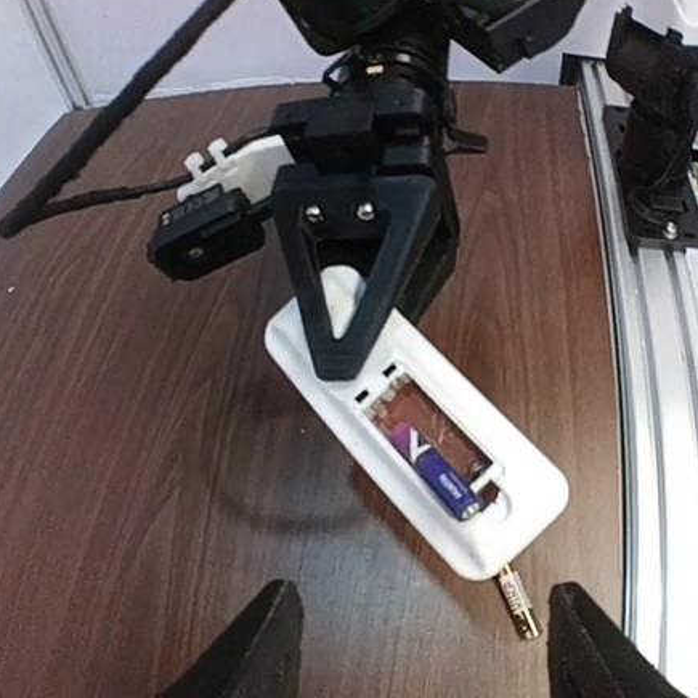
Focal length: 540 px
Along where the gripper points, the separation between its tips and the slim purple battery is 87 millimetres.
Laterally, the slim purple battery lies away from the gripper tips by 5 millimetres to the left.
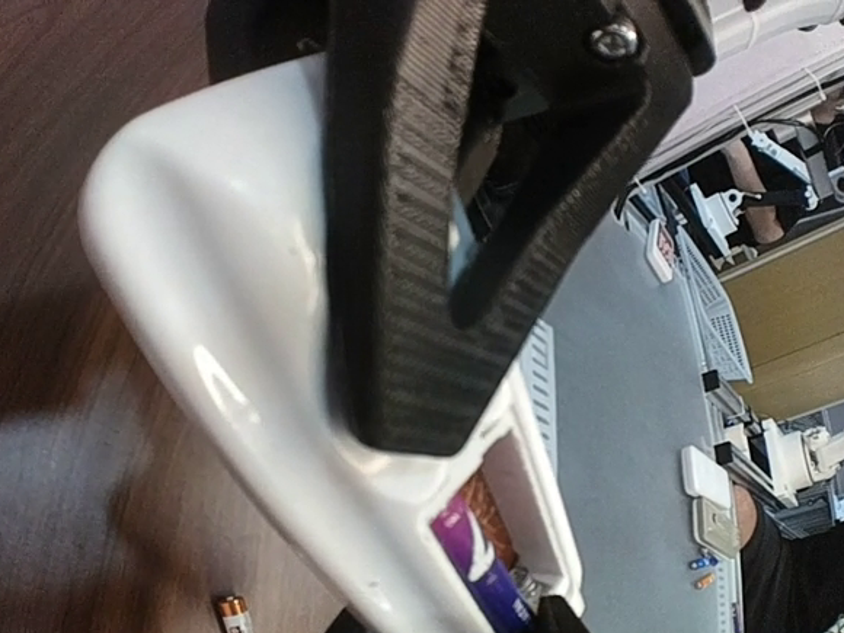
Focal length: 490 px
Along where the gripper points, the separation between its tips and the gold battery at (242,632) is 33 millimetres.
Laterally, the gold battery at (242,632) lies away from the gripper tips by 78 millimetres to the left.
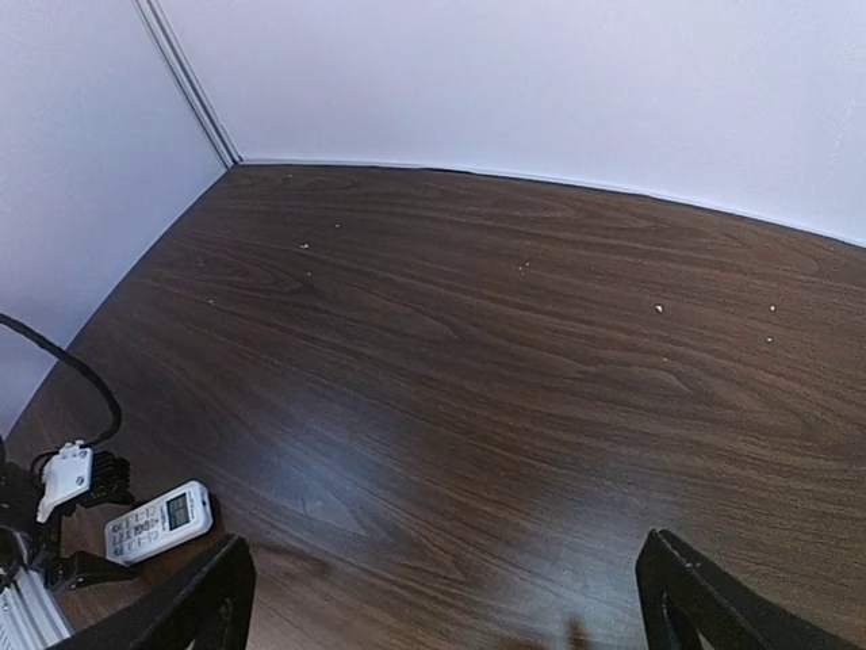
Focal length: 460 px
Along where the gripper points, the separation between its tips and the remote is 169 millimetres.
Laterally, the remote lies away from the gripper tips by 229 millimetres to the left.
